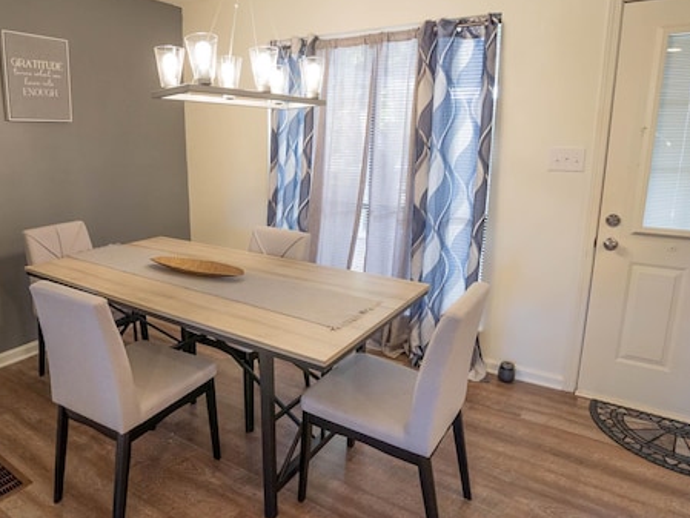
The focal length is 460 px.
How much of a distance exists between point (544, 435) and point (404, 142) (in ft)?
5.87

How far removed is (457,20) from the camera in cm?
265

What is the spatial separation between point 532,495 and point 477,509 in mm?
267

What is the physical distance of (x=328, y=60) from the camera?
3060 millimetres

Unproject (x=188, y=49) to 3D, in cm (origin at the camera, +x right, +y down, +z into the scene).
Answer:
(-63, -84, 176)

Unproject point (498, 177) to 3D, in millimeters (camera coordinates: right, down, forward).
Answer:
(884, -483, 2794)

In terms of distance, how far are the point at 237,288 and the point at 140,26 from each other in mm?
2533

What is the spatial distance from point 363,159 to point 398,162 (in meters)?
0.23

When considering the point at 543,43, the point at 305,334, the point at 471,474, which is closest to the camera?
the point at 305,334

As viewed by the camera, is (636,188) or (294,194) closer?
(636,188)

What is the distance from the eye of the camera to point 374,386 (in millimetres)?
1875

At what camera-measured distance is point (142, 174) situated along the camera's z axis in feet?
11.7

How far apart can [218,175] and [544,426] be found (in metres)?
2.88

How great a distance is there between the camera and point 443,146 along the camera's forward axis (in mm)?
2815

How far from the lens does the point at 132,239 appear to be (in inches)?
141

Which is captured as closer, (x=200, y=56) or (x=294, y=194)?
(x=200, y=56)

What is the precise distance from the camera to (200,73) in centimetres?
174

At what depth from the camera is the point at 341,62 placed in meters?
3.03

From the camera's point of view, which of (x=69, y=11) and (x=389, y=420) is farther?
(x=69, y=11)

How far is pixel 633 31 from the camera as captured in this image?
2.37 m

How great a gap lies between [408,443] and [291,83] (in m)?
2.46

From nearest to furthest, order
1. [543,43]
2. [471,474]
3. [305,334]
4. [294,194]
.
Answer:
[305,334] < [471,474] < [543,43] < [294,194]

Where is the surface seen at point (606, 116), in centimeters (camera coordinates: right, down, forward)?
(132, -74, 249)
